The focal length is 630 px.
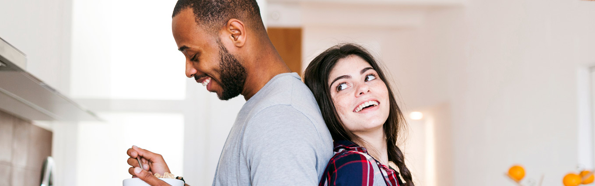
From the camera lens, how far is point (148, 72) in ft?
8.18

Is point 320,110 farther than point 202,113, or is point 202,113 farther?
point 202,113

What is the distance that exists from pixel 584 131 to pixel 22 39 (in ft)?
9.77

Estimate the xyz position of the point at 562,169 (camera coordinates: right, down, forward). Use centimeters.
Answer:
(152, 44, 360)

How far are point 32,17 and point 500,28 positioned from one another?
3.33m

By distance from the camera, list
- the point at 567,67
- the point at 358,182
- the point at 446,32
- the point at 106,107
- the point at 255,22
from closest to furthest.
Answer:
the point at 358,182 → the point at 255,22 → the point at 106,107 → the point at 567,67 → the point at 446,32

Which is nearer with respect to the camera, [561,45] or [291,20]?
[561,45]

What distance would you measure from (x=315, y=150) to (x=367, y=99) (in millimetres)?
309

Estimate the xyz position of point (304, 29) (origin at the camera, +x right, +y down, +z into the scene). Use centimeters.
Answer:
(7, -62, 609)

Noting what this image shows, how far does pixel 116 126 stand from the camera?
99.6 inches

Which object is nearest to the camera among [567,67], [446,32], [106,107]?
[106,107]

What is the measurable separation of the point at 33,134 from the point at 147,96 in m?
0.48

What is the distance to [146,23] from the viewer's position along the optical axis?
246cm

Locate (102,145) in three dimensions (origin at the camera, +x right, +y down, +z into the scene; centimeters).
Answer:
(-79, 21, 252)

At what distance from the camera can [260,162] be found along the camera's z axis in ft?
3.57

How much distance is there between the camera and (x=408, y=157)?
18.1ft

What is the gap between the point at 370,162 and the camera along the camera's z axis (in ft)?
4.02

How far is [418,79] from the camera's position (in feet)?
18.7

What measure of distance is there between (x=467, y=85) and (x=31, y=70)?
3.62 meters

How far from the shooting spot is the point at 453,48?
16.1 ft

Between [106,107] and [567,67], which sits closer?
[106,107]

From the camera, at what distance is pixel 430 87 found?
5430mm

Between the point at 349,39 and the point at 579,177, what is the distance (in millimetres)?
3554
